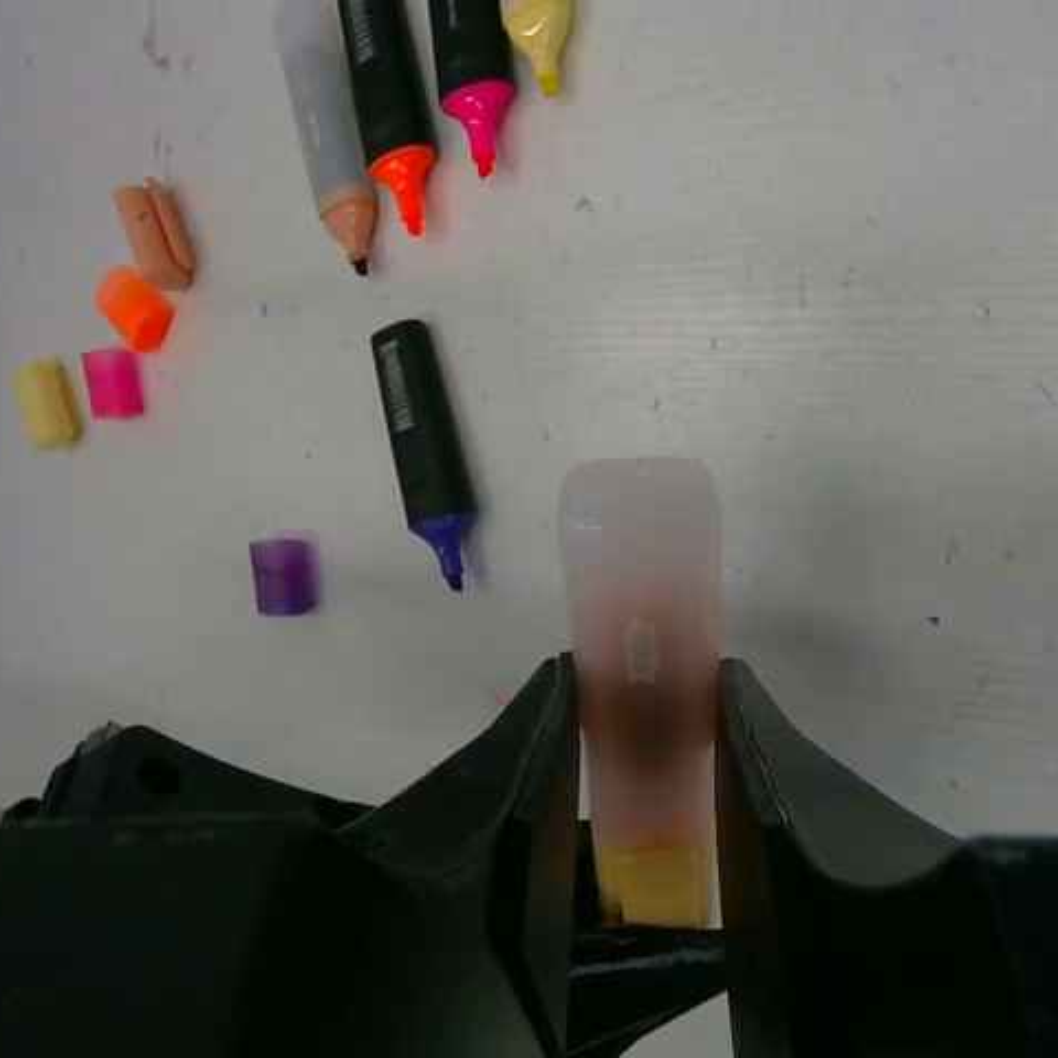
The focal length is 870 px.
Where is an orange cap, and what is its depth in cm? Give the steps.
Location: (139, 314)
Endpoints: (101, 277), (162, 338)
Span in the image = √((162 - 101)² + (338 - 277)²) = 86 px
True span ≈ 3.6 cm
Depth = focal length × true span / span in the image = 870 × 3.6 / 86 = 36.4 cm
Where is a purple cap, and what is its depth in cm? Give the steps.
Location: (281, 563)
Endpoints: (279, 538), (289, 614)
Span in the image = √((289 - 279)² + (614 - 538)²) = 77 px
True span ≈ 3.2 cm
Depth = focal length × true span / span in the image = 870 × 3.2 / 77 = 36.2 cm
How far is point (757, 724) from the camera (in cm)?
11.2
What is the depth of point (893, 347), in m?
0.242
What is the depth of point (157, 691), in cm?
42.7
